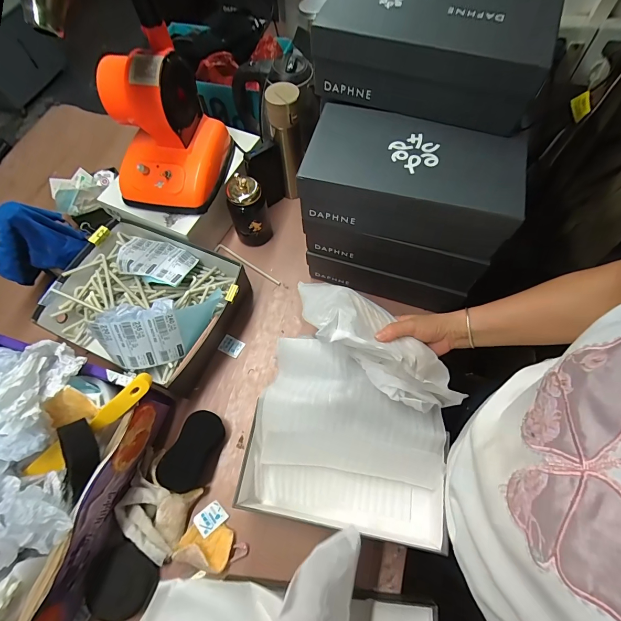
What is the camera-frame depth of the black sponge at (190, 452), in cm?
56.2
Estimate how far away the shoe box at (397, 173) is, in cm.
50.3
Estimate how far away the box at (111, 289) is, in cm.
64.4
